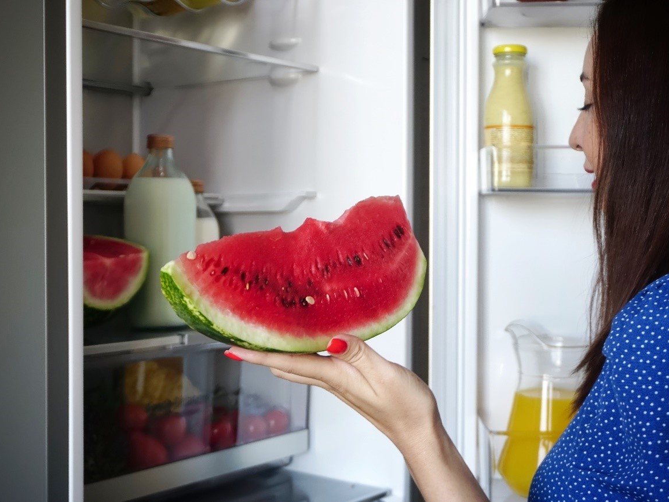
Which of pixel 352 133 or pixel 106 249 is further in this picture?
pixel 352 133

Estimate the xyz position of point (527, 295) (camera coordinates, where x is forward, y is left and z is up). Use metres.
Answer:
(1.43, -0.36, -0.08)

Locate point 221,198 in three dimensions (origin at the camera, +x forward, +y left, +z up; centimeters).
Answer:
(148, 22, 10)

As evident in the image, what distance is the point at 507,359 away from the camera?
142 centimetres

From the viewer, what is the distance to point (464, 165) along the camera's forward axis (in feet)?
4.44

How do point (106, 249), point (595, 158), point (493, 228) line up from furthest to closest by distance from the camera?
point (493, 228) → point (106, 249) → point (595, 158)

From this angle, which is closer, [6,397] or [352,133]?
[6,397]

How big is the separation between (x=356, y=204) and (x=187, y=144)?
2.40 ft

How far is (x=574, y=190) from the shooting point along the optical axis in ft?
4.26

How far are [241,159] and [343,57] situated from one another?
30 cm

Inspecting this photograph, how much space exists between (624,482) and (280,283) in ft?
1.41

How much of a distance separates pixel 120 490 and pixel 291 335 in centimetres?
50

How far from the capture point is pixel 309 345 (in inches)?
33.3

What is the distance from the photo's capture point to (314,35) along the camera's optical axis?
145 centimetres

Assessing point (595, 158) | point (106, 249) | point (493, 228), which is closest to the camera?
point (595, 158)

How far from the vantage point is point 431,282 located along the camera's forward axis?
1.38 metres

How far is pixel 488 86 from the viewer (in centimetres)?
141

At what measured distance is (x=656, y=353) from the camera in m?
0.74

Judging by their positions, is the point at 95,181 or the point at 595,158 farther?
the point at 95,181

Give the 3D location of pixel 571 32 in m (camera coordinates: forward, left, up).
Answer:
(1.41, -0.44, 0.41)

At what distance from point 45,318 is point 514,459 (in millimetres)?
830

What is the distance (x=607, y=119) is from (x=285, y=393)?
0.84 metres

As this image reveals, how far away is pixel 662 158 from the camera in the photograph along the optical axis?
2.78 ft
